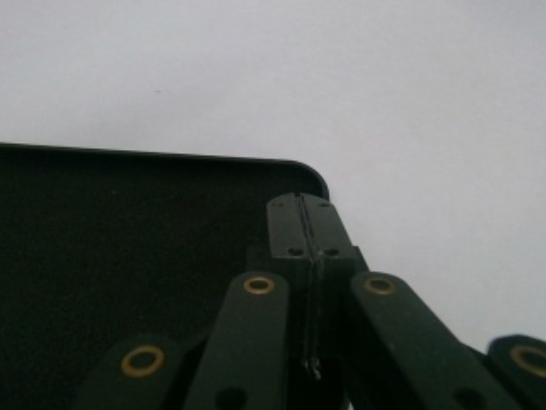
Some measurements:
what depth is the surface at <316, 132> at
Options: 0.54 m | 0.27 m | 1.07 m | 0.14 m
0.14 m
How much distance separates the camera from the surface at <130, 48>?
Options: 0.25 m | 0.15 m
0.15 m
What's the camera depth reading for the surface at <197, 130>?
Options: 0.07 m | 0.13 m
0.13 m
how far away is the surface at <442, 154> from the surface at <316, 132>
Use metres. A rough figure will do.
0.05 m
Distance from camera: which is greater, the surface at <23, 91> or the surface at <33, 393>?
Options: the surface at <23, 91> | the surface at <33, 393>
the surface at <23, 91>
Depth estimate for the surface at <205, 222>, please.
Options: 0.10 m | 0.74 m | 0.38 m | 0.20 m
0.10 m
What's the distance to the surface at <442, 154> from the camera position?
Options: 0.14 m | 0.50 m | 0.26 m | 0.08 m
0.14 m
